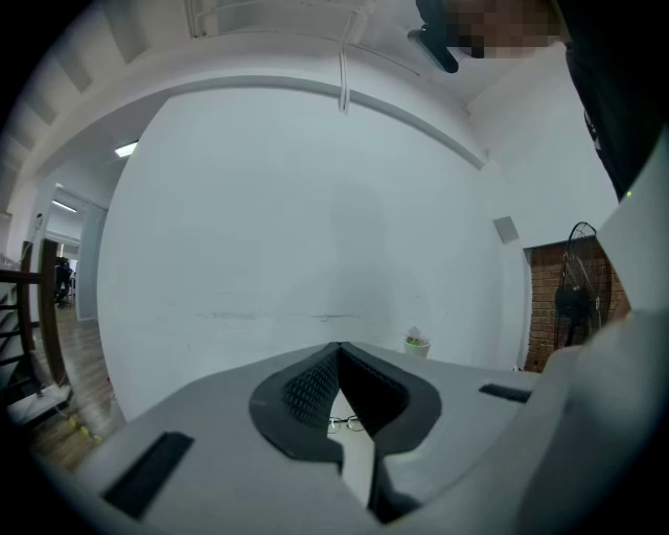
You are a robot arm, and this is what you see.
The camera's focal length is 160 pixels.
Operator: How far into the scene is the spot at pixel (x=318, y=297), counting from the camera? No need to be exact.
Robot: 49 cm
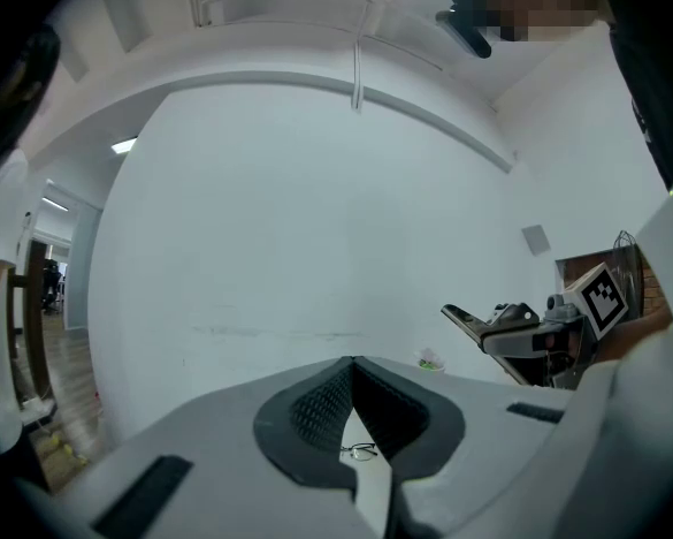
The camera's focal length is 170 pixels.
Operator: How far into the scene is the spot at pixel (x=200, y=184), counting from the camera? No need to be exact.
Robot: 47 cm
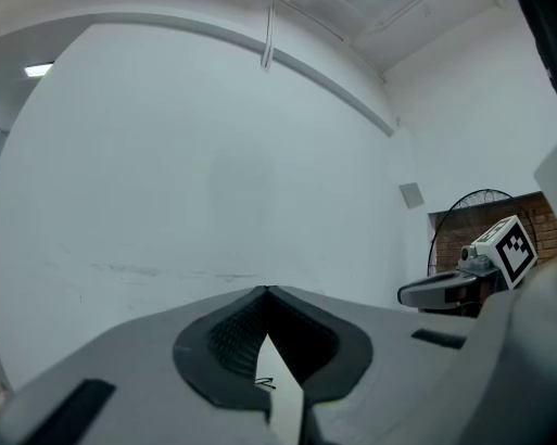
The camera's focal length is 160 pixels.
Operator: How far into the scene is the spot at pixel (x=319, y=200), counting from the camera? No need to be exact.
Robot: 70 cm
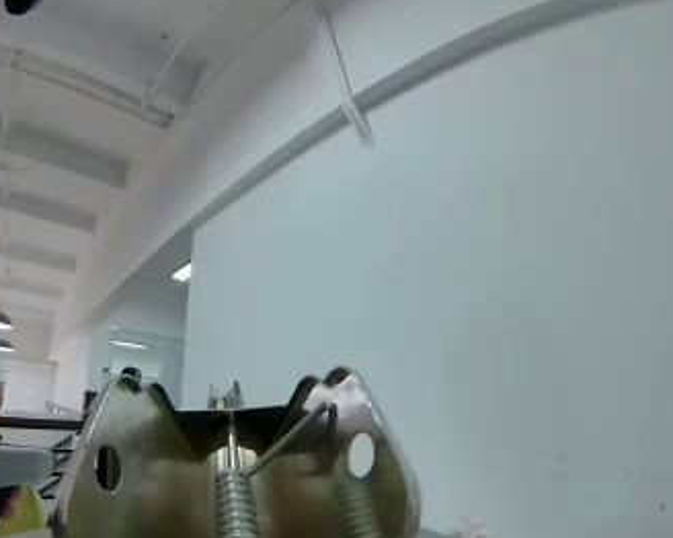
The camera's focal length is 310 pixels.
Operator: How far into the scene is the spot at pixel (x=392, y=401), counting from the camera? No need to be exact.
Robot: 69 cm
